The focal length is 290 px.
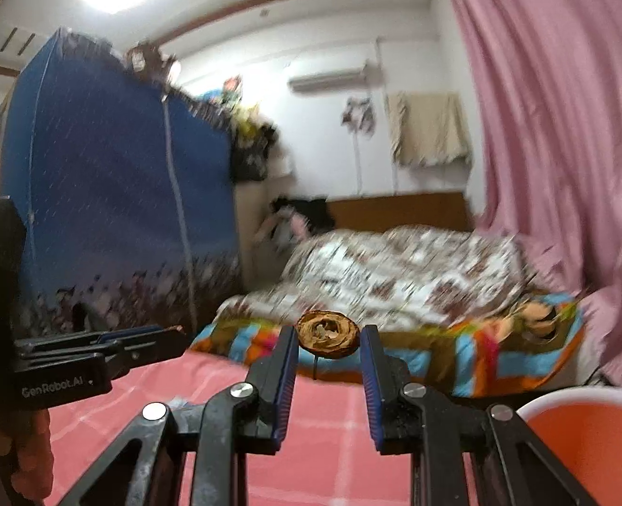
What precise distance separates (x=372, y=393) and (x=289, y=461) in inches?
7.70

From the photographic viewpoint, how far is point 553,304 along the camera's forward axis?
607 millimetres

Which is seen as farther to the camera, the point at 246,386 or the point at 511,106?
the point at 511,106

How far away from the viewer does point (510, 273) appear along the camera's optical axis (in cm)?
84.0

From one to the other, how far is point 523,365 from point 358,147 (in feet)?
8.171

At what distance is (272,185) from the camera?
2.856 m

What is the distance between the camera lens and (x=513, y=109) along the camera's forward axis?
1.043 metres

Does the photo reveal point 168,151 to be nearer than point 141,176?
No

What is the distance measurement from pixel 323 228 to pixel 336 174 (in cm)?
56.8

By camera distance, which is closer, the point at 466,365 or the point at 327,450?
the point at 327,450

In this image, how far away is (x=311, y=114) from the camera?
8.889ft

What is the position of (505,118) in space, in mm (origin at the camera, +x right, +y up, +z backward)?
(1051, 751, -1201)

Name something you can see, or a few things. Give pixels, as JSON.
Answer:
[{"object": "bucket", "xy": [616, 463]}]

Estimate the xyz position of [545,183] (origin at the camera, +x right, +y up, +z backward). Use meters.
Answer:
(1.005, 0.311, -0.925)

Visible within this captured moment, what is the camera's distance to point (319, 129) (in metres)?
2.709

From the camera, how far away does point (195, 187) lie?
1.562 meters

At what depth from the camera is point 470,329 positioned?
0.625 m

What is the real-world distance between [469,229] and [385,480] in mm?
2629
